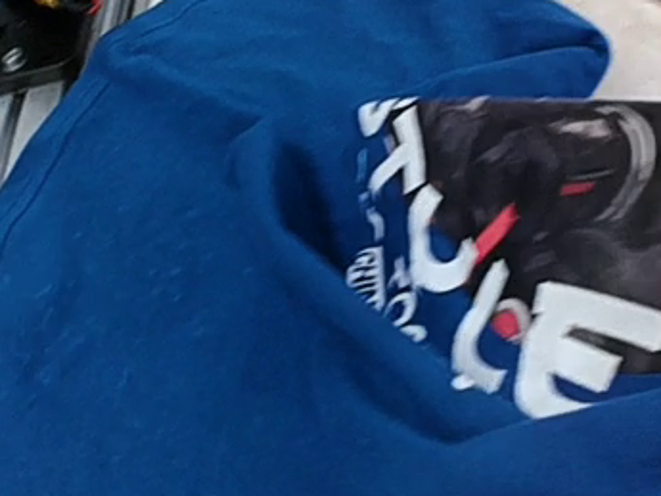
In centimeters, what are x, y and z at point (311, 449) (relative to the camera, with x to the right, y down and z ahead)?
(-0.6, 5.9, 18.8)

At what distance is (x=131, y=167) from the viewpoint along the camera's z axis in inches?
10.39

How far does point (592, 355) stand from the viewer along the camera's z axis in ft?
0.391

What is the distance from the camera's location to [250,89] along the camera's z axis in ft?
0.919

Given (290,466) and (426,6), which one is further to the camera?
(426,6)

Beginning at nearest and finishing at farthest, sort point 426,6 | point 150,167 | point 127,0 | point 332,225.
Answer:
point 332,225 < point 150,167 < point 426,6 < point 127,0

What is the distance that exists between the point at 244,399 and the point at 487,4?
219 mm

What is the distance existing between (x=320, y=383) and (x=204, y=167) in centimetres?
11.0

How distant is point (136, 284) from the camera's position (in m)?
0.232

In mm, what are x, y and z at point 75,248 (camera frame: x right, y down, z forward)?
(-99, -1, 242)

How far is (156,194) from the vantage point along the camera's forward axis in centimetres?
25.5

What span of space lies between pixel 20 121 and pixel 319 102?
0.485ft

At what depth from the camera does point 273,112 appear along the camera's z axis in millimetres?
269

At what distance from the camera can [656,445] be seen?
0.331ft

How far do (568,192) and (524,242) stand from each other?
0.59 inches

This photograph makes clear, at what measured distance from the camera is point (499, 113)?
156 millimetres

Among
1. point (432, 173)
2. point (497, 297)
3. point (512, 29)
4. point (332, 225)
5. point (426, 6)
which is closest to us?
point (497, 297)

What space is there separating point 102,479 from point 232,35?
0.210 meters

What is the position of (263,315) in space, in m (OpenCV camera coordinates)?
(-0.023, 0.022, 0.219)

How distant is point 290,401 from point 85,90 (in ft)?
0.606

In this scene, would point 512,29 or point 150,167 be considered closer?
point 150,167

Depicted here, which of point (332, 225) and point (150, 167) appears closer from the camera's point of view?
point (332, 225)

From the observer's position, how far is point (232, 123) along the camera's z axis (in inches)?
10.60
